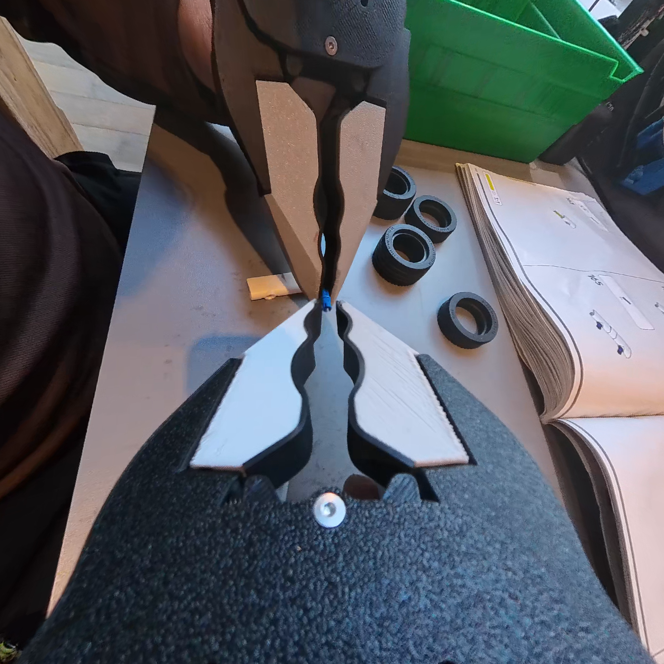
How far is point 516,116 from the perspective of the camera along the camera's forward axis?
0.283m

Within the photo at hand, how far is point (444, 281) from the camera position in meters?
0.231

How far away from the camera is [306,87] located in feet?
0.420

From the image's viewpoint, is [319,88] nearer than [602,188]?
Yes

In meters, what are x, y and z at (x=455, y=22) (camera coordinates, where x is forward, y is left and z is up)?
(0.208, -0.093, 0.231)

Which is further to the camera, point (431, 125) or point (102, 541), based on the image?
point (431, 125)

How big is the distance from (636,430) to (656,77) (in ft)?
1.303

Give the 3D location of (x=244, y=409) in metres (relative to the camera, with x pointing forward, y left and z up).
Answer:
(0.076, 0.024, -0.021)

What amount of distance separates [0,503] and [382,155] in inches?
12.45

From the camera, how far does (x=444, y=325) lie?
20.5cm

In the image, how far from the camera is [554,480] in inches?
7.28

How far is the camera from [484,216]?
0.261 m

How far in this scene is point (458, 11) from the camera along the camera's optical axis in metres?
0.203

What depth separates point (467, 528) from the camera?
0.049 m

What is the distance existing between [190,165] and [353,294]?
6.23 inches

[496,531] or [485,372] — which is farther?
[485,372]

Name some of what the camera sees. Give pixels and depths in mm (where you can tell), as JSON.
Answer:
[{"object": "pin", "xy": [326, 301]}, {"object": "green bin", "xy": [503, 72], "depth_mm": 243}, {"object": "open instruction booklet", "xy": [574, 287], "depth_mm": 224}]

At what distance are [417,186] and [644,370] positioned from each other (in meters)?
0.230
